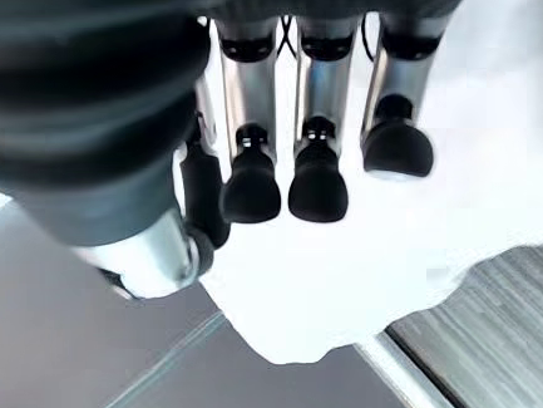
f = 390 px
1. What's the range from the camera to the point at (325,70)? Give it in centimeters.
13.3
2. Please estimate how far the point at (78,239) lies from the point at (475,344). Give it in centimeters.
139.4
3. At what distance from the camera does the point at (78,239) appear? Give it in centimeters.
8.5
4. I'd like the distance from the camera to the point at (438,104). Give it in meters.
0.250
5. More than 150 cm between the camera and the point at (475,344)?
Nope
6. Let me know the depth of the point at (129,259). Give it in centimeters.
9.8
